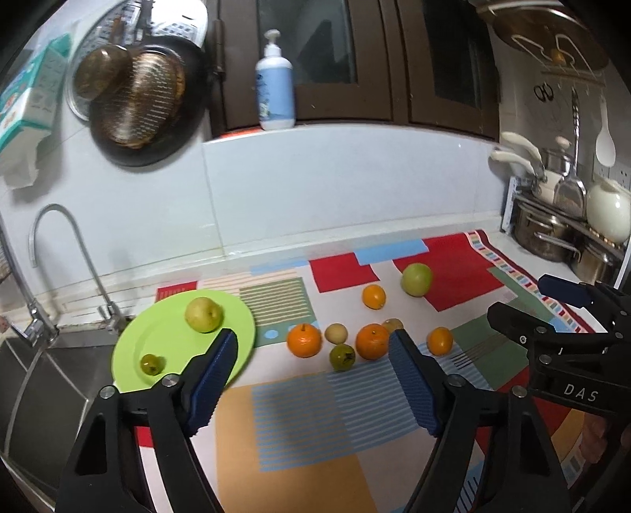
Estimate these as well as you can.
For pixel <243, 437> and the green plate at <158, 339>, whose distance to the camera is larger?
The green plate at <158, 339> is further.

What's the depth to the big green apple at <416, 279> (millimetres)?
333 mm from the camera.

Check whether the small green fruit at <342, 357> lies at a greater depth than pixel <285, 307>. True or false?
false

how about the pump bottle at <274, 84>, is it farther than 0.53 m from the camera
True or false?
false

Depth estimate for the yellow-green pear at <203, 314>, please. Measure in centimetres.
About 28.9 cm from the camera.

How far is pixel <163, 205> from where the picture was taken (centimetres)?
About 34.7 cm from the camera.

